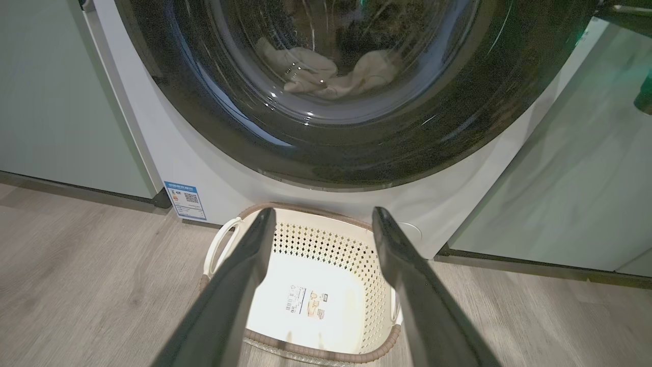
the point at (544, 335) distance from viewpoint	0.488 m
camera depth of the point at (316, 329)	0.447 m
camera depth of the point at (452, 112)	0.288 m
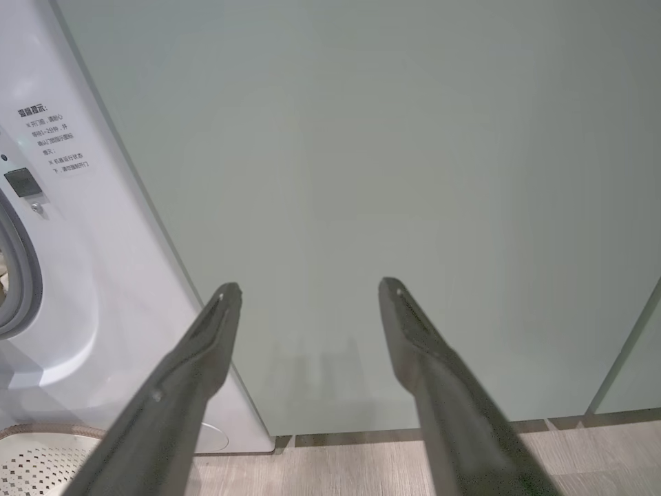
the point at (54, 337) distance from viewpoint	0.362 m
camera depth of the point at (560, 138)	0.226 m
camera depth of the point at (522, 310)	0.319 m
